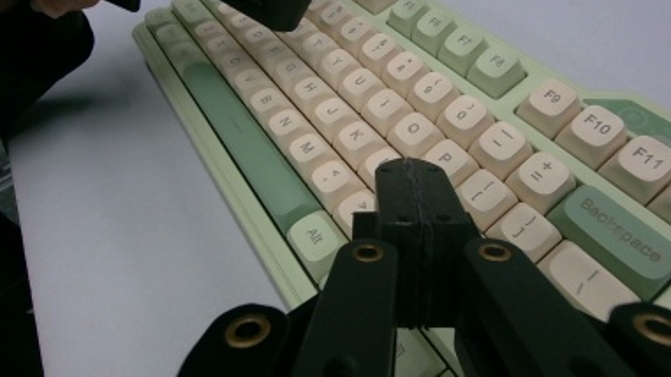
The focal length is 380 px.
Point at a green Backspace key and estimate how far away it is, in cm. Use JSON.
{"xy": [617, 226], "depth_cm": 11.5}
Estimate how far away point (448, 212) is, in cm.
7.8
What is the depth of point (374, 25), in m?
0.20
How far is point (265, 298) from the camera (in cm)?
15.3
